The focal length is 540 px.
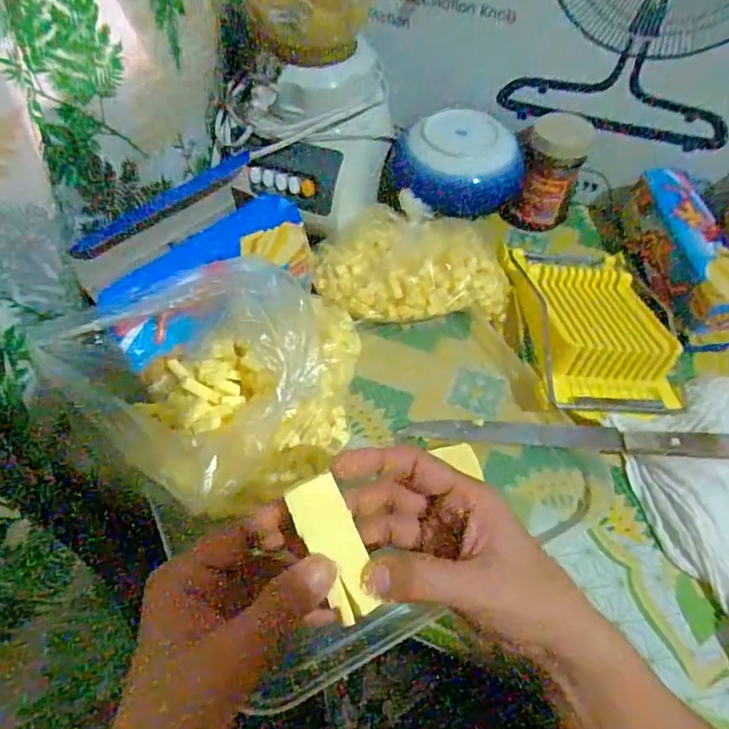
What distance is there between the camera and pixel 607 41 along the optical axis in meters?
0.49

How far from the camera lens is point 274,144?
0.50 meters

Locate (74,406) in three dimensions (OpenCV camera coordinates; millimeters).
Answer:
(-199, 29, 371)

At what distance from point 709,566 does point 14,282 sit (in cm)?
49.4

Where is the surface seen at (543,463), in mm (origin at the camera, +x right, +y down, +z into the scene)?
(141, 78, 424)

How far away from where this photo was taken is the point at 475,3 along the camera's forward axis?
500 millimetres

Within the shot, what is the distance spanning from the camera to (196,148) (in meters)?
0.46

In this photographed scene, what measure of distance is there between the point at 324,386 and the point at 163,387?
4.85 inches

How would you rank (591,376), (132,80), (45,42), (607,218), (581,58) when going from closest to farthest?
(45,42)
(132,80)
(591,376)
(581,58)
(607,218)

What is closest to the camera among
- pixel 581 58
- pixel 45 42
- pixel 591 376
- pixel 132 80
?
pixel 45 42

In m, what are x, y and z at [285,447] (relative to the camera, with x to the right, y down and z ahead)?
(-0.057, 0.060, 0.390)

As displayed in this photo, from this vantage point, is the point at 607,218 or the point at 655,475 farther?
the point at 607,218

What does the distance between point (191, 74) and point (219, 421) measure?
0.28 m

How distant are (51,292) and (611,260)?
1.598ft

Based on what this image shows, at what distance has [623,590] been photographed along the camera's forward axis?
0.37m

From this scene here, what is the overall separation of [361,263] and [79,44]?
250mm

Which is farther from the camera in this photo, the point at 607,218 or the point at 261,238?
the point at 607,218

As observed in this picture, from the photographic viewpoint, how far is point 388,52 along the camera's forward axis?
515 mm

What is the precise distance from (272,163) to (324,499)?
0.35 meters

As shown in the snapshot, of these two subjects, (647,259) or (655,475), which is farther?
(647,259)

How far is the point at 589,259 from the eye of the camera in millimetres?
537

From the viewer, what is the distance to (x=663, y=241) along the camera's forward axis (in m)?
0.51

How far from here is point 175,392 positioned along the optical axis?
1.341 feet
